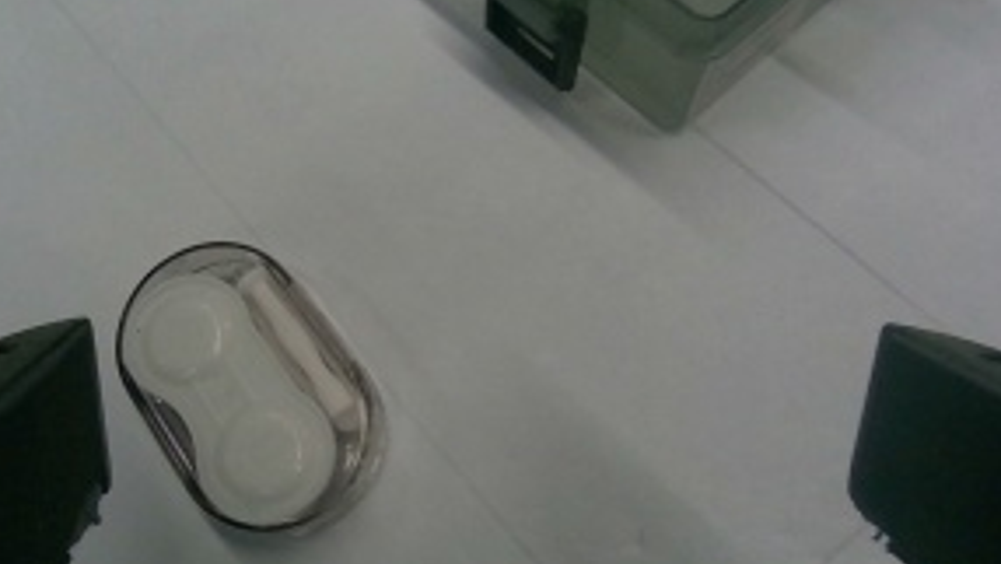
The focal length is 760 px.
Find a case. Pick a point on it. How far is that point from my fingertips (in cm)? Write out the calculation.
Where the fingertips would meet: at (464, 351), depth: about 11.2 cm
Case: at (250, 390), depth: about 15.2 cm
Ahead = object depth - fingertip depth = 15.2 - 11.2 = 4.0 cm
Right of the fingertips: about -4.0 cm
Down from the fingertips: about 1.0 cm
Total distance = sqrt(ahead^2 + right^2 + down^2) = sqrt(4.0^2 + (-4.0)^2 + 1.0^2) = 5.7 cm
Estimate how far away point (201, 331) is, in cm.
15.6
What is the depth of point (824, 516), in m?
0.145
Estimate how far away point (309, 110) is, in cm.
19.1
